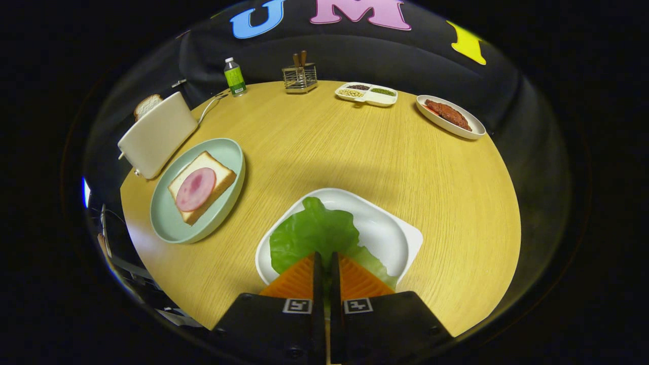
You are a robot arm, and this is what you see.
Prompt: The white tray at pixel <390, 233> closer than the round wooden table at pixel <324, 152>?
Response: Yes

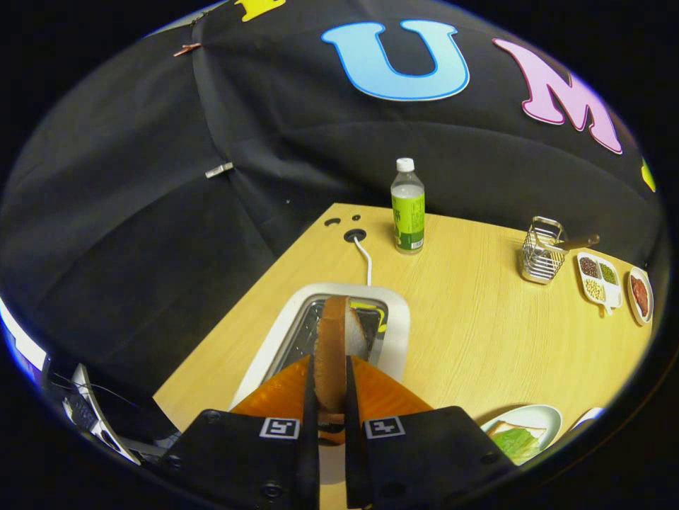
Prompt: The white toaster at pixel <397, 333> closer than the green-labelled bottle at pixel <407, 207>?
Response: Yes

